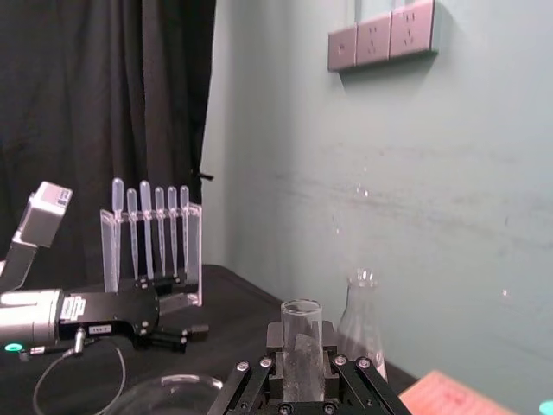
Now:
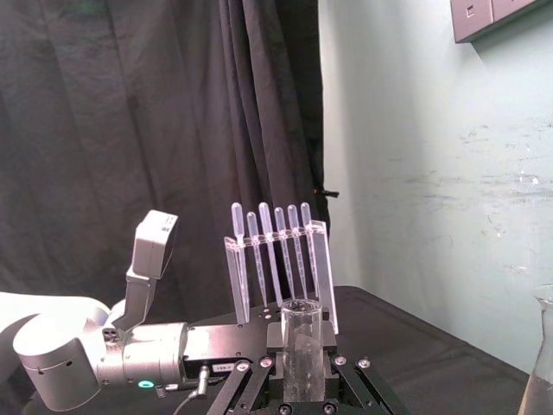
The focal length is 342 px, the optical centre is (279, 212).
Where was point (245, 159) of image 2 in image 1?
[123, 128]
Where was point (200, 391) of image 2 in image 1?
[77, 350]
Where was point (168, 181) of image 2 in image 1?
[21, 134]
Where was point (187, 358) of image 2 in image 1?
[63, 321]
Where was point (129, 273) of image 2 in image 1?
[15, 239]
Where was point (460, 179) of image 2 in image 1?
[316, 182]
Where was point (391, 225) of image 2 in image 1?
[257, 212]
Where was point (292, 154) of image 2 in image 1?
[174, 133]
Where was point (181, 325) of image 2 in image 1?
[58, 292]
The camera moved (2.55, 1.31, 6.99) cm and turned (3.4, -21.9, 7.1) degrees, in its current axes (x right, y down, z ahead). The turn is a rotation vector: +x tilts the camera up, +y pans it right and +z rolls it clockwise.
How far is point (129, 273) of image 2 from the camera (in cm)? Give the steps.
In image 1: (15, 239)
Lens distortion: small
With the camera's turn undone = (15, 239) rotated by (-3.4, 21.9, -7.1) degrees = (186, 273)
Disparity in x = 186 − 129 = 57 px
Pixels from centre = 186 − 279 = -93 px
Depth = (focal length × move right − pixels from centre × move ahead) ÷ disparity = (342 × 2.55 − (-93) × 6.99) ÷ 57 = (872.1 − (-650.07)) ÷ 57 = 1522.17 ÷ 57 = 26.7 cm
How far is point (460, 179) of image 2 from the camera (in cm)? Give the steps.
In image 1: (316, 182)
Lens distortion: small
With the camera's turn undone = (316, 182) rotated by (-3.4, 21.9, -7.1) degrees = (457, 186)
Disparity in y = 186 − 179 = 7 px, too small to triangulate
Depth ≈ 79.7 cm
